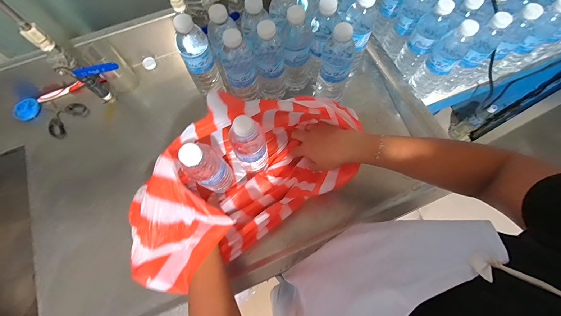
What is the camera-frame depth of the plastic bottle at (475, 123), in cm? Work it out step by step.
Edge pixels: (451, 118), (498, 107)
Actual span across the view ≈ 26.1 cm
Apparent span = sqrt((498 - 451)^2 + (118 - 107)^2) = 48 px
Focal length ≈ 250 px
Depth = focal length * actual span / apparent span = 250 * 26.1 / 48 = 135.9 cm
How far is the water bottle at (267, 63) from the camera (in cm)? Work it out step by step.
Edge pixels: (267, 19), (271, 98)
Actual span across the view ≈ 16.2 cm
Apparent span = sqrt((271 - 267)^2 + (98 - 19)^2) = 79 px
Depth = focal length * actual span / apparent span = 250 * 16.2 / 79 = 51.3 cm
